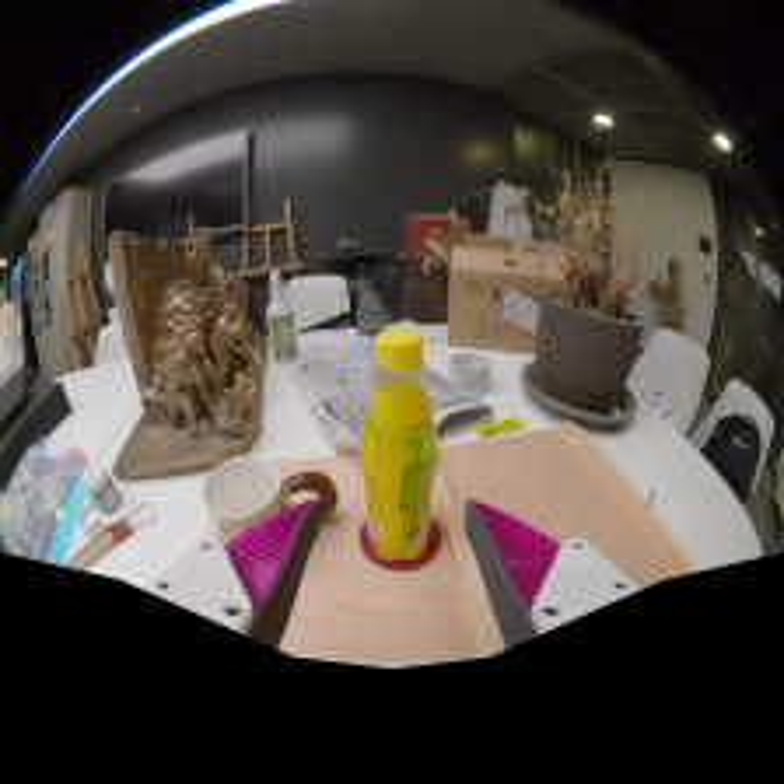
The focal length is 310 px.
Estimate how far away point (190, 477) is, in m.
0.37
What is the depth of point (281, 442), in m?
0.47
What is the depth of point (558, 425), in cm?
49.8
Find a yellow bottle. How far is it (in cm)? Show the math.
Position in the image: (397, 446)
Opposite edges: (362, 444), (435, 444)
Span in pixels = 435 − 362 = 73 px
True span ≈ 5.3 cm
Distance = focal length × true span / span in pixels = 310 × 5.3 / 73 = 22.5 cm
